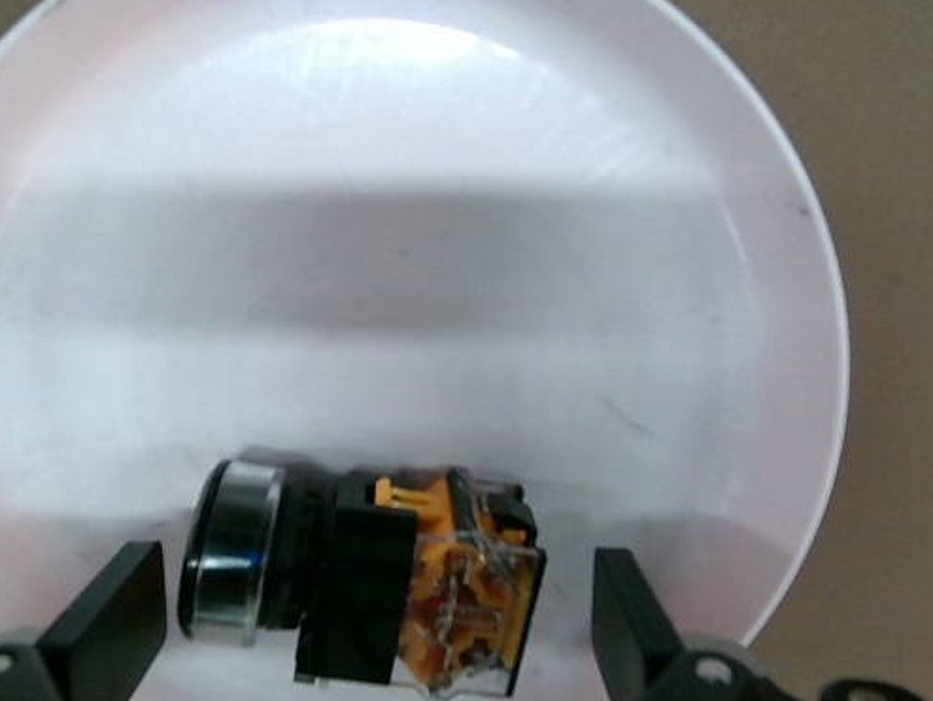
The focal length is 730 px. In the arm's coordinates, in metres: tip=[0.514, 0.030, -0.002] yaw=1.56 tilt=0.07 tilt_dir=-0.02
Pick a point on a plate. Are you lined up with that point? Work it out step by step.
Plate: at (346, 182)
Going straight down, the gripper lands at: (385, 565)
Error right in the picture ≈ -0.006 m
Error up in the picture ≈ 0.085 m
Picture right, in the arm's axes = (cos(yaw), sin(yaw)) = (cos(1.56), sin(1.56)) = (0.011, 1.000)
Picture up, in the arm's axes = (-sin(yaw), cos(yaw)) = (-1.000, 0.011)
Move = error right × picture right + error up × picture up = -0.006 × (0.011, 1.000) + 0.085 × (-1.000, 0.011) = (-0.085, -0.005) m
New position = tip + move = (0.514, 0.030) + (-0.085, -0.005) = (0.429, 0.025) m
Distance to move = √((-0.085)² + (-0.005)²) = 0.085 m
Lined up (within 0.02 m)? 0.085 ≥ 0.02, so no
